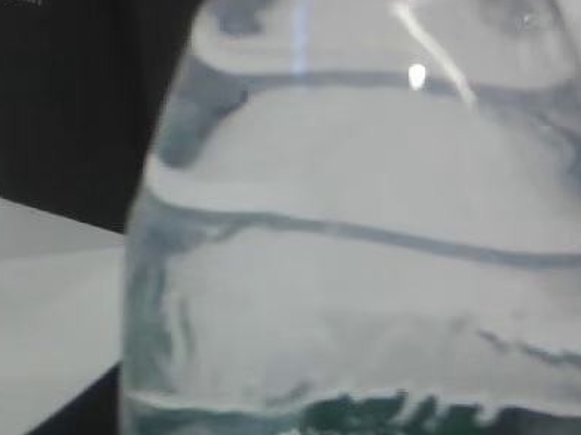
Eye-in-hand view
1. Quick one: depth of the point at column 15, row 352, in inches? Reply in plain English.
The point at column 15, row 352 has a depth from the camera of 9.0 in.
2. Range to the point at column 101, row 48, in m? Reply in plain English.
The point at column 101, row 48 lies at roughly 0.218 m from the camera.
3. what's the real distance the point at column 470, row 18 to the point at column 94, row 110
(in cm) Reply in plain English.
The distance from the point at column 470, row 18 to the point at column 94, row 110 is 24.4 cm.
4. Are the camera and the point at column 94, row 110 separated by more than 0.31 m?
no
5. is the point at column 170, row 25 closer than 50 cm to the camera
yes
